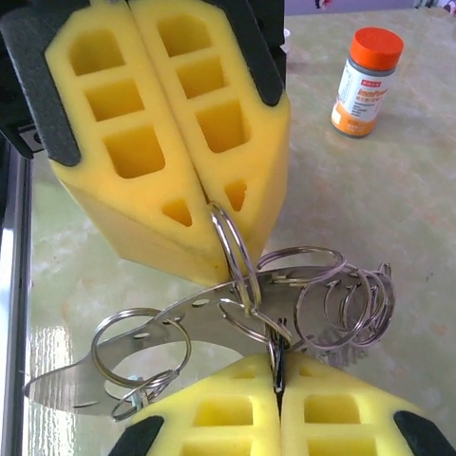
- Does the ray from the fingers go within 4.7 cm of the vial at (367,67)? Answer in JSON.
- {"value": false}
- What forward advance puts the fingertips level with the vial at (367,67) (centimeters)? Answer in JSON.
- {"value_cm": 33.7}
